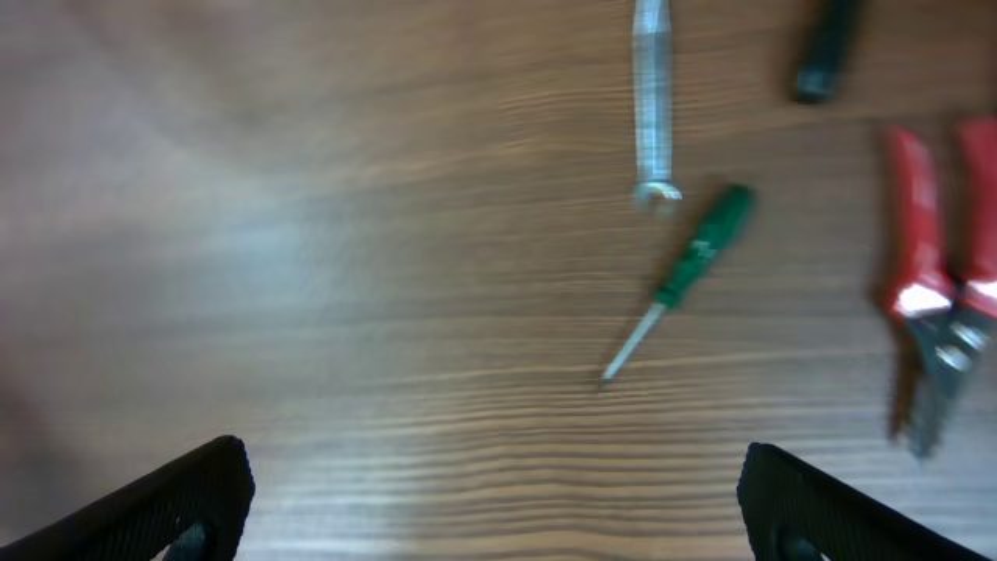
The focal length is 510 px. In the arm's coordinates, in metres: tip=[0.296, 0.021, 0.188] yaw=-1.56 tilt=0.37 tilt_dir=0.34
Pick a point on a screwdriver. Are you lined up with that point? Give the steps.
Screwdriver: pixel (670, 292)
Spot straight below the gripper: (539, 310)
Offset right in the picture ≈ 0.071 m
Offset up in the picture ≈ 0.013 m
Picture right, in the arm's axes = (cos(yaw), sin(yaw)) = (cos(-1.56), sin(-1.56)) = (0.011, -1.000)
Picture up, in the arm's axes = (-sin(yaw), cos(yaw)) = (1.000, 0.011)
Move = offset right · picture right + offset up · picture up = 0.071 · (0.011, -1.000) + 0.013 · (1.000, 0.011) = (0.014, -0.071) m
New position = tip + move = (0.296, 0.021) + (0.014, -0.071) = (0.310, -0.050) m
Distance to move = √(0.014² + (-0.071)²) = 0.072 m
Lined up (within 0.02 m)? 0.072 ≥ 0.02, so no
